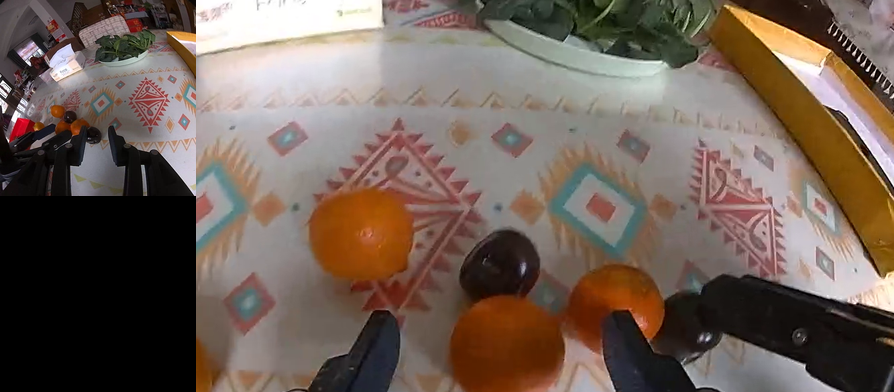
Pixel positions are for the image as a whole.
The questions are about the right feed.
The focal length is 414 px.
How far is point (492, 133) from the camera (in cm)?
20.6
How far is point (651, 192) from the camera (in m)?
0.200
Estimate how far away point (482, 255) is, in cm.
13.1
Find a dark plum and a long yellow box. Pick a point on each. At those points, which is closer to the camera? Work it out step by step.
Dark plum: at (498, 265), depth ≈ 12.9 cm
Long yellow box: at (831, 134), depth ≈ 23.5 cm
Comparison: 12.9 < 23.5
Closer to the camera: dark plum
